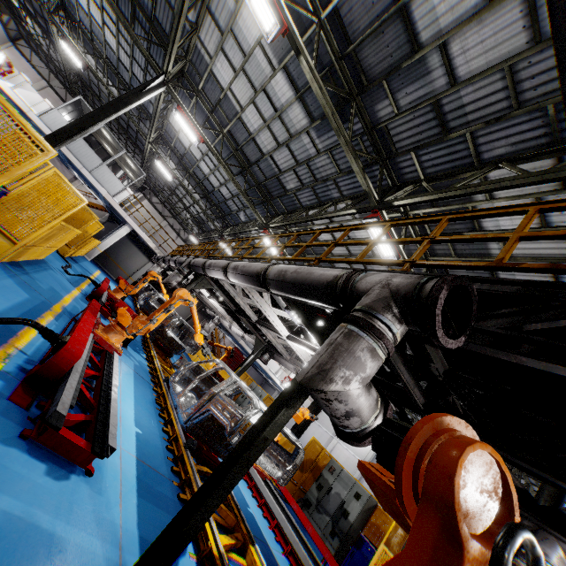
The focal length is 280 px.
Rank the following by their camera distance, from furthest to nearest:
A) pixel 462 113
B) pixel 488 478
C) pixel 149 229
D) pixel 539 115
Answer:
pixel 149 229 → pixel 462 113 → pixel 539 115 → pixel 488 478

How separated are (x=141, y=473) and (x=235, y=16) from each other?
11.8 metres

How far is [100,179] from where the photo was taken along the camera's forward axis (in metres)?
20.1

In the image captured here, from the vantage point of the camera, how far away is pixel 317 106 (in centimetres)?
888

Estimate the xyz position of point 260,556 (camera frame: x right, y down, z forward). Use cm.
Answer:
(-35, 429, 444)

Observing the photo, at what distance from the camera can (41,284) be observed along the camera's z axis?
738 centimetres

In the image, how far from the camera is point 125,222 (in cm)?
2408

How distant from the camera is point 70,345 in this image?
3.97 m

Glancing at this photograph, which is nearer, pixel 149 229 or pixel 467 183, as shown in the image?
pixel 467 183

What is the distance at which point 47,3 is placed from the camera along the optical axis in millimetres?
15047

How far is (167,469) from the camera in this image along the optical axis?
16.1 ft

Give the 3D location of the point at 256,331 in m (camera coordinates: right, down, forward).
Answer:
(-1.07, 1.98, 11.62)

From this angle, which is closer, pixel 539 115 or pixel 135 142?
pixel 539 115

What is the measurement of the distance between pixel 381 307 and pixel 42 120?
82.8ft

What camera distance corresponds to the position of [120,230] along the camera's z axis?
21.1 m

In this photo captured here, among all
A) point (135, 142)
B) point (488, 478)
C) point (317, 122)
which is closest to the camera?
point (488, 478)

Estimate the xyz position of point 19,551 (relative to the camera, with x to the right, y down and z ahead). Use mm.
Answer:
(-1923, 1962, 2068)

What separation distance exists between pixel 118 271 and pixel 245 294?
1860 cm

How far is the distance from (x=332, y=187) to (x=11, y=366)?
33.8ft

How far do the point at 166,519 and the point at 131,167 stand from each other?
82.8 feet

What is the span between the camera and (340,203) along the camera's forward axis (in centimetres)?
1106

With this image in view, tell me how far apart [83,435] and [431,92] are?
9192 mm

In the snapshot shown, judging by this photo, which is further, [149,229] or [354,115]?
[149,229]
